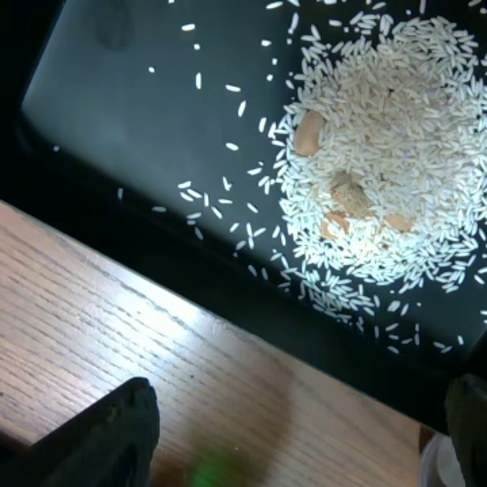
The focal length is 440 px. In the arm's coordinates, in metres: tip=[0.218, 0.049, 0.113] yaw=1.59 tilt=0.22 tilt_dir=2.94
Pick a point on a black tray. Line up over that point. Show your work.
Black tray: at (89, 108)
Going straight down, the gripper lands at: (285, 253)
Error right in the picture ≈ -0.087 m
Error up in the picture ≈ 0.067 m
Picture right, in the arm's axes = (cos(yaw), sin(yaw)) = (cos(1.59), sin(1.59)) = (-0.019, 1.000)
Picture up, in the arm's axes = (-sin(yaw), cos(yaw)) = (-1.000, -0.019)
Move = error right × picture right + error up × picture up = -0.087 × (-0.019, 1.000) + 0.067 × (-1.000, -0.019) = (-0.065, -0.088) m
New position = tip + move = (0.218, 0.049) + (-0.065, -0.088) = (0.153, -0.039) m
Length of the move = √((-0.065)² + (-0.088)²) = 0.109 m
Lined up to begin with (within 0.02 m)? 0.109 ≥ 0.02, so no
